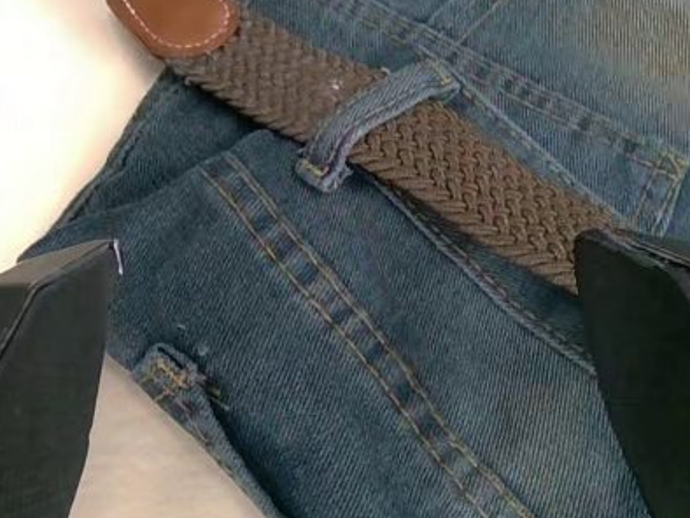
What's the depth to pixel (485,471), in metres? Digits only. 0.175
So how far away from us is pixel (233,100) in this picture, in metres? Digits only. 0.194
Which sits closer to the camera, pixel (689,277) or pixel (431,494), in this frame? pixel (689,277)
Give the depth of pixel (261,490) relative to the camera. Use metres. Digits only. 0.168
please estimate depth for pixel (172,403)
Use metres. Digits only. 0.173
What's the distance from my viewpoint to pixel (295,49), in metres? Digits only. 0.205
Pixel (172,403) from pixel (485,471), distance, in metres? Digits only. 0.080
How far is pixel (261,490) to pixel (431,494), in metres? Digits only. 0.041
